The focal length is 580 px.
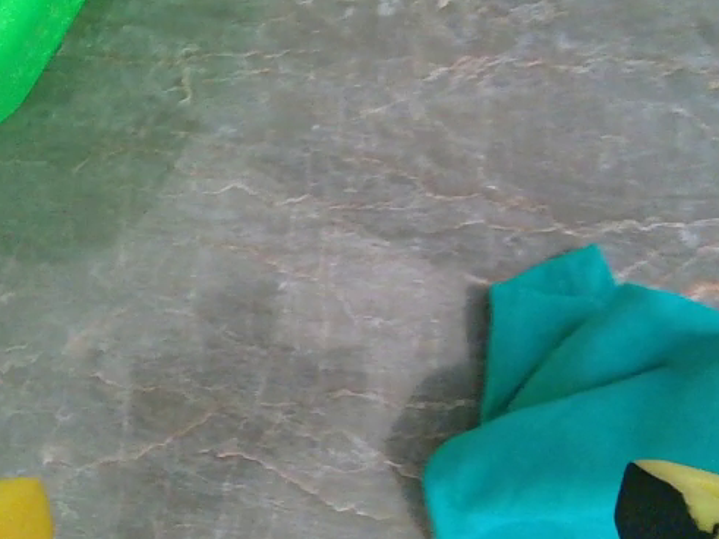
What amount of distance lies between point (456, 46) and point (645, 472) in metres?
0.19

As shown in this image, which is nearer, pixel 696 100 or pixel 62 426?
pixel 62 426

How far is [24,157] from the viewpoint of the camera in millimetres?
201

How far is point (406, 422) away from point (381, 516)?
1.44 inches

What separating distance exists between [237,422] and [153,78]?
0.13 metres

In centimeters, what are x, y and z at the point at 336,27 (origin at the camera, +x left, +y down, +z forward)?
(1.0, -9.6, 22.8)

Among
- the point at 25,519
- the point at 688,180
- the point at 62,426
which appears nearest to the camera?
the point at 25,519

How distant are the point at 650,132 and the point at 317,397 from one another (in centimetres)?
18.0

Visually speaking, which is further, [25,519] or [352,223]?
[352,223]

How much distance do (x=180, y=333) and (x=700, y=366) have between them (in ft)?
0.54

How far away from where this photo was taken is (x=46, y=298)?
0.20m

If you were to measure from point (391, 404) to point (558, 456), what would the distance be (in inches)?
2.60

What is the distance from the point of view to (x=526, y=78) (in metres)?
0.24

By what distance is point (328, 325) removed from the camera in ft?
0.72

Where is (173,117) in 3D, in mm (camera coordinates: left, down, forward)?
(70, -57, 213)

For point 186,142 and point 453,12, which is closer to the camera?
point 186,142

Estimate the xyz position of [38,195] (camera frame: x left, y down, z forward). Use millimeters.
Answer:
(116, -27, 201)

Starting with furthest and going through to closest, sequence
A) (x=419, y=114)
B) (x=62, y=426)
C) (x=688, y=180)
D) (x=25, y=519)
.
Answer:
(x=688, y=180) > (x=419, y=114) > (x=62, y=426) > (x=25, y=519)

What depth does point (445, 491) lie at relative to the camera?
0.638ft

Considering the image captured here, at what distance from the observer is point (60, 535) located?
0.639 ft

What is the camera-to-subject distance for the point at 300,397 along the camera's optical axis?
0.706ft

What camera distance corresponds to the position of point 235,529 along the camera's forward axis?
0.21m

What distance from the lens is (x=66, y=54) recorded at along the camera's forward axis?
20.7 centimetres
